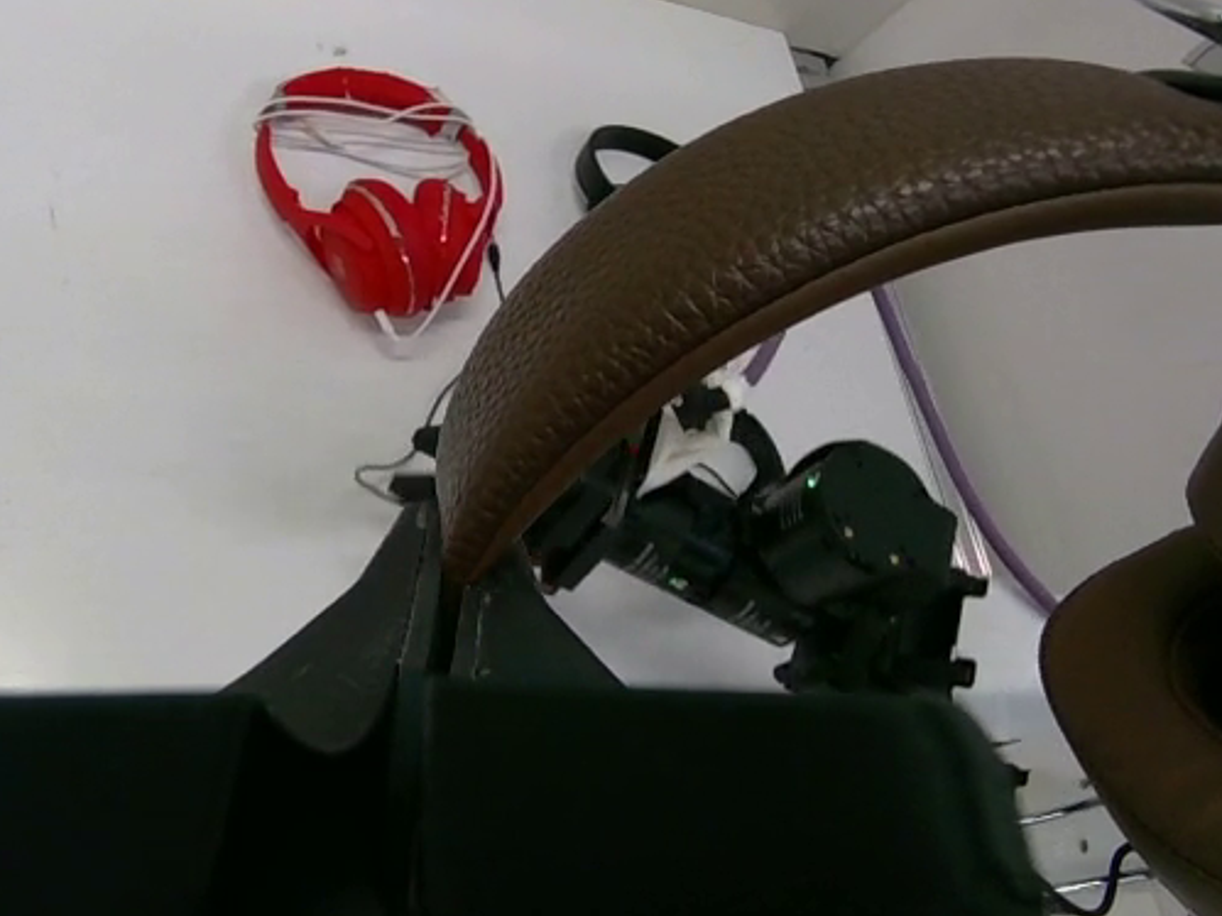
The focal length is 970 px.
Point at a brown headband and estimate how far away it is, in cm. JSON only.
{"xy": [858, 184], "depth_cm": 9.2}
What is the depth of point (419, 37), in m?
0.775
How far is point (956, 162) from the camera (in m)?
0.090
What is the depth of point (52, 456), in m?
0.532
